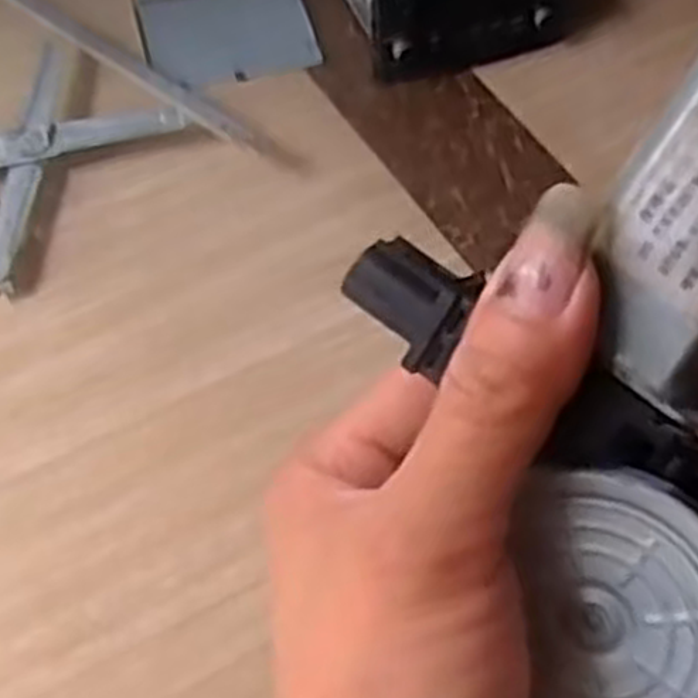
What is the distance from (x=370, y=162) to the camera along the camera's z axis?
3.510 feet

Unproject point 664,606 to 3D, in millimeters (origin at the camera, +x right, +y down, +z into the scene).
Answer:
(62, 51, 213)

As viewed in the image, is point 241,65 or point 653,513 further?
point 241,65

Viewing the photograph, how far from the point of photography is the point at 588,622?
223 millimetres

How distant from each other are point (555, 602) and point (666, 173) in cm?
9.0

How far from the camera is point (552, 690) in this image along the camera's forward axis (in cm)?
22.7

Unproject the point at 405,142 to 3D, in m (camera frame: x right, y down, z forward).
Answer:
(0.056, -0.206, 1.084)

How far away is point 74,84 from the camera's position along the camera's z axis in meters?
1.13

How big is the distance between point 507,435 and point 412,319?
41 mm

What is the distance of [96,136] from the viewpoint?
105.1 cm

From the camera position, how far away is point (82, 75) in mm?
1134

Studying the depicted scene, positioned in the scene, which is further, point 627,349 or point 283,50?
point 283,50

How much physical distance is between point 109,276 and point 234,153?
17.6 centimetres

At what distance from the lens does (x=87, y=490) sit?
88.7 centimetres

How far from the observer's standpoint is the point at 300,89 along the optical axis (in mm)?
1116

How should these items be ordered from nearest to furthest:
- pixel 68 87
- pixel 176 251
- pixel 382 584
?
pixel 382 584 → pixel 176 251 → pixel 68 87

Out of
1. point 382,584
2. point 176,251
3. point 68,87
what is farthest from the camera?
point 68,87

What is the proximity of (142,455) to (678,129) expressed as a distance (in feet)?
2.48

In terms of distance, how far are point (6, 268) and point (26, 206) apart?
78 mm

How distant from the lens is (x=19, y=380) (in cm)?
94.2

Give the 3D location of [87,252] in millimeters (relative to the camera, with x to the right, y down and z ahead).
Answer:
(-242, -89, 1012)

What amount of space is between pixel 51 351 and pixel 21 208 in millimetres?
161

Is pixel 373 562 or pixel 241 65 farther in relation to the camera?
pixel 241 65
